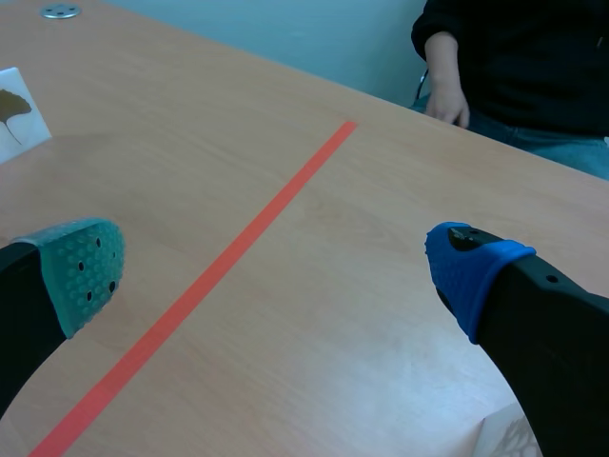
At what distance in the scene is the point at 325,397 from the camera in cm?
31.9

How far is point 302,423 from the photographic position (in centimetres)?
30.4

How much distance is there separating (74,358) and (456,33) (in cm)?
85.1

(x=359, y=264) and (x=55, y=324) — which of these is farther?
(x=359, y=264)

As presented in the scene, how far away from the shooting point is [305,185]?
0.487 m

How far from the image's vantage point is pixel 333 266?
1.338ft

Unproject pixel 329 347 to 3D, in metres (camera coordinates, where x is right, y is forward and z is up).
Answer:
(0.018, 0.348, -0.113)

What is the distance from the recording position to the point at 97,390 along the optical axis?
0.306 metres

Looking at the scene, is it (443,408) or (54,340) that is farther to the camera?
(443,408)

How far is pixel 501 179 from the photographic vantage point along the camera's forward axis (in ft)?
1.734

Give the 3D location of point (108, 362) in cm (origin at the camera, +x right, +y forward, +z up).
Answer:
(-17.6, 32.1, -11.8)

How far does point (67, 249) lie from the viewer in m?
0.088

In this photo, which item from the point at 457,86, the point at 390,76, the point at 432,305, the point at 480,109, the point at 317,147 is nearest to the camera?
the point at 432,305

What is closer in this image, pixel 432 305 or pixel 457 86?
pixel 432 305

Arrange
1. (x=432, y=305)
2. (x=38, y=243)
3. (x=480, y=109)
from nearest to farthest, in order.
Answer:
(x=38, y=243) → (x=432, y=305) → (x=480, y=109)

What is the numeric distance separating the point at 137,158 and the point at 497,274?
1.643 feet

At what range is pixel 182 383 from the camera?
12.41 inches

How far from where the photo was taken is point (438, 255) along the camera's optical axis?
111 millimetres

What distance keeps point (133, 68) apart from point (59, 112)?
6.24 inches

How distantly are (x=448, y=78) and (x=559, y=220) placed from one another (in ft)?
1.278

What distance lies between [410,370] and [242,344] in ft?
0.514

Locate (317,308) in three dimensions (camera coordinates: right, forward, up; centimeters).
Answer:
(0.7, 37.3, -8.2)

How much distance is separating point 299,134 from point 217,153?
4.90 inches
